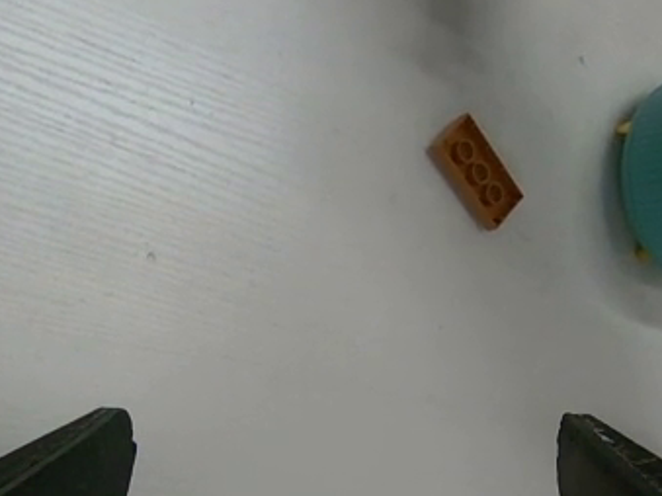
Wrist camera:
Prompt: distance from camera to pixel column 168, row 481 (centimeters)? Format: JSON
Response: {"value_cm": 36.5}

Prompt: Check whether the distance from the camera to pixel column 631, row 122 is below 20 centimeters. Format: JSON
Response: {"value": false}

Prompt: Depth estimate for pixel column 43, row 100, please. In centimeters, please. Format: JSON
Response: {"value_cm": 35.7}

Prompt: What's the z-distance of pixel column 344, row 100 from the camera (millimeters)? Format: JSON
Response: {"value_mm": 433}

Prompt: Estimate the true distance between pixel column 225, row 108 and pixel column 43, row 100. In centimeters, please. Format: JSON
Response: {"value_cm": 8.6}

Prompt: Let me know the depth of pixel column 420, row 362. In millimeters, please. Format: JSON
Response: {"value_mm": 442}

